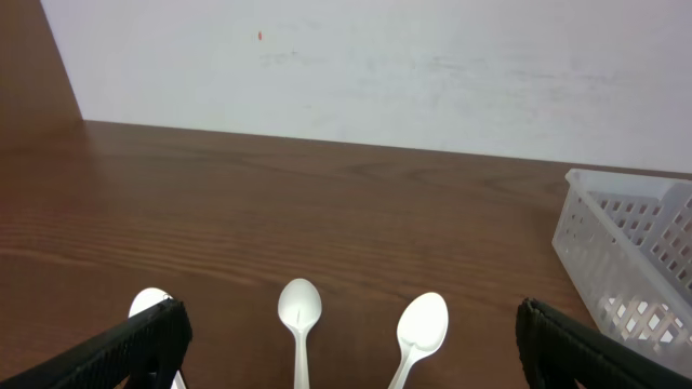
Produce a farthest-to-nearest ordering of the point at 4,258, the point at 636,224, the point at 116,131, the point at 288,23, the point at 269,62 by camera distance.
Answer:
the point at 116,131
the point at 269,62
the point at 288,23
the point at 636,224
the point at 4,258

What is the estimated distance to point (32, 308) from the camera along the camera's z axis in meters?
0.29

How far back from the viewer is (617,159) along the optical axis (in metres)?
0.58

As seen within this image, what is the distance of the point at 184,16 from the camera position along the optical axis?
533mm

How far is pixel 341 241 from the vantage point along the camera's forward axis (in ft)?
1.27

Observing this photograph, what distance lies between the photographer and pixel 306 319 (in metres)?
0.29

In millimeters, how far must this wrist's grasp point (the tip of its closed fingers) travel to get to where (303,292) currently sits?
225

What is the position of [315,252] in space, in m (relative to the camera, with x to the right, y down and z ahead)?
(-0.036, 0.060, 0.368)

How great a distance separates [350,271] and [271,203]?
0.15m

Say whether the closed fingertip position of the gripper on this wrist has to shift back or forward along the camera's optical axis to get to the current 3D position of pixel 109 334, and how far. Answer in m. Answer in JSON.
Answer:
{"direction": "back", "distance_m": 0.025}

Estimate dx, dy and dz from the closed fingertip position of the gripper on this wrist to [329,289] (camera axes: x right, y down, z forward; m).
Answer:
(-0.018, 0.053, 0.231)

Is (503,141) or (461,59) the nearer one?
(461,59)

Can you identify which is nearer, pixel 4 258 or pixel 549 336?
pixel 549 336

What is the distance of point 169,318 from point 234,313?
0.23 m

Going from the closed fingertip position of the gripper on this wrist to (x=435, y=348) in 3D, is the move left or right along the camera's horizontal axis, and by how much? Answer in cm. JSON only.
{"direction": "right", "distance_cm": 6.7}

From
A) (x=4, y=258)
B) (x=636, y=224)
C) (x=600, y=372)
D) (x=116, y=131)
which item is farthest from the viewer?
(x=116, y=131)

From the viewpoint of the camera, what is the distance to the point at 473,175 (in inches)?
21.19

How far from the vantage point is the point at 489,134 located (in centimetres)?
58.4

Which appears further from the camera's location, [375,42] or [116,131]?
[116,131]

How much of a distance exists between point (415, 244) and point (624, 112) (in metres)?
0.43

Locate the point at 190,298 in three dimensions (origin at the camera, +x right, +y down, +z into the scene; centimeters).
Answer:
(-13.8, 9.0, 30.5)

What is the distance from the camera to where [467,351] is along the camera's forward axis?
27.7 centimetres

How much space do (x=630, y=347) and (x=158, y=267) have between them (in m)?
0.41

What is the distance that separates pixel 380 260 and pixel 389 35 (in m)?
0.34

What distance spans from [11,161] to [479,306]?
0.64 metres

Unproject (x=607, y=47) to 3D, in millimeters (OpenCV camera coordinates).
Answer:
(371, -213, 500)

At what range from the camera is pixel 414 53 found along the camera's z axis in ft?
1.73
